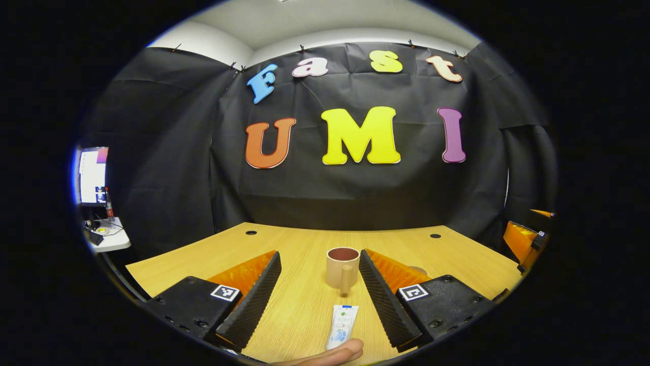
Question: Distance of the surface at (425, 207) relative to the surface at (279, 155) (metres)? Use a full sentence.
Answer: The distance from the surface at (279, 155) to the surface at (425, 207) is 0.708 metres.

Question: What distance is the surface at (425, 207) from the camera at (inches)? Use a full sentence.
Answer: The range from the camera to the surface at (425, 207) is 23.9 inches.

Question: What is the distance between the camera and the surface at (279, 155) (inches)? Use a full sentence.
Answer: The distance between the lens and the surface at (279, 155) is 28.2 inches.

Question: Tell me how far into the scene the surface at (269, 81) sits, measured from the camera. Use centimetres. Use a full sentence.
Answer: The surface at (269, 81) is at a depth of 73.7 centimetres.

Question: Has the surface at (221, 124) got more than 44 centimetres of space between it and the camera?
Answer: yes

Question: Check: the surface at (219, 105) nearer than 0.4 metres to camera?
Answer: no

